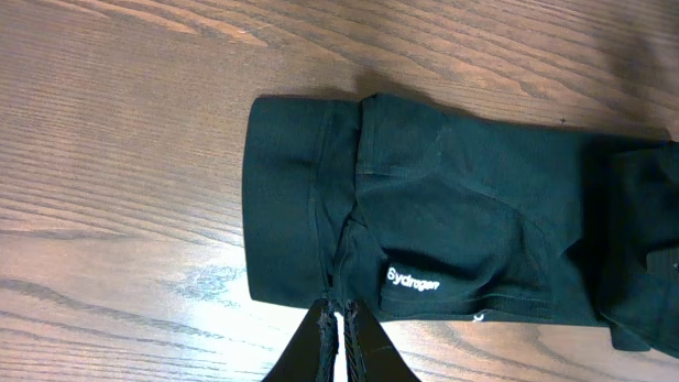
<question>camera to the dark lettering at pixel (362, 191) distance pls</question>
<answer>The camera can't see the dark lettering from here.</answer>
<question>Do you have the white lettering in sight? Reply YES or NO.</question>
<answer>YES</answer>
